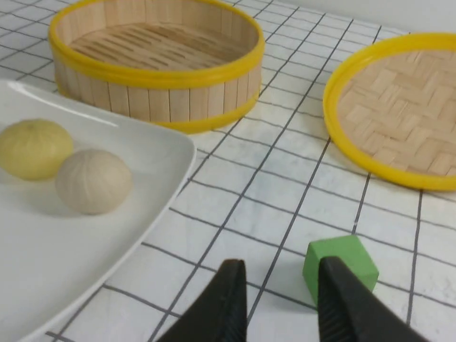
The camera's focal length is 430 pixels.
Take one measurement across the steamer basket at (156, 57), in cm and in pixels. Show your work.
Actual span: about 20.0 cm
Edge pixels: (54, 66), (260, 66)
Span in the image = 260 - 54 = 206 px
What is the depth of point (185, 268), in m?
0.296
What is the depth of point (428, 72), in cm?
48.6
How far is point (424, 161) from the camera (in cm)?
40.7
